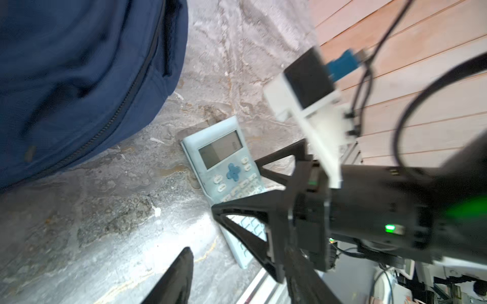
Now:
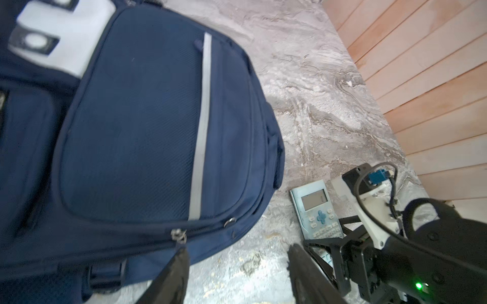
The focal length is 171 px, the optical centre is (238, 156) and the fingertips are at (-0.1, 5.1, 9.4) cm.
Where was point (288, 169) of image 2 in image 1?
[204, 75]
